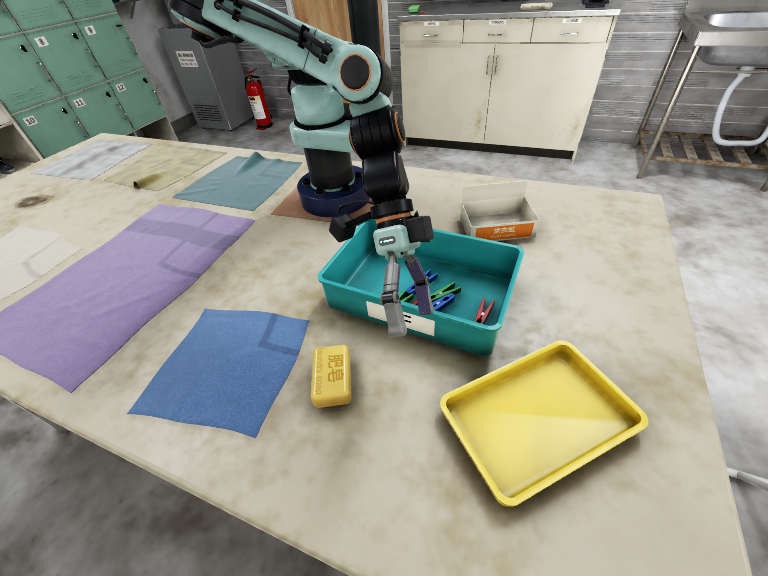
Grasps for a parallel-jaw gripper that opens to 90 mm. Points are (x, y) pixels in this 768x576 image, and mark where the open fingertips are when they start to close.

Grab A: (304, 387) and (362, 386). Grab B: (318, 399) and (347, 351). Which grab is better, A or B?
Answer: A

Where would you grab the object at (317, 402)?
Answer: [[307, 382], [358, 375]]

